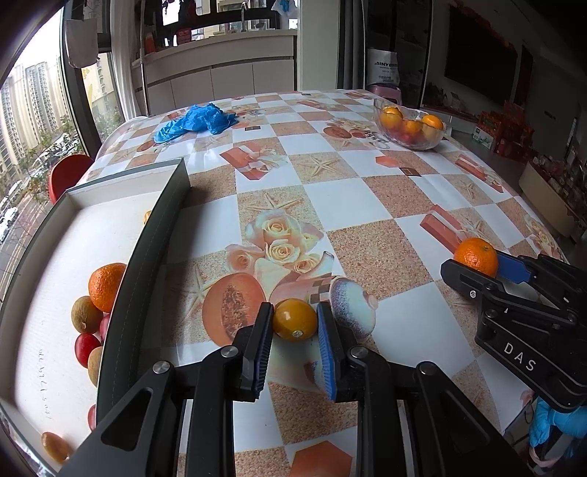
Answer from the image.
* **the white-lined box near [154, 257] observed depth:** 14.1 centimetres.
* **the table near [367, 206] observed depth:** 19.2 centimetres.
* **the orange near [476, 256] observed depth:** 12.0 centimetres.
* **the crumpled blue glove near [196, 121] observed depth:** 31.2 centimetres.
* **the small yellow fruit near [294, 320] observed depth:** 10.7 centimetres.
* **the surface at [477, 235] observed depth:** 17.2 centimetres.
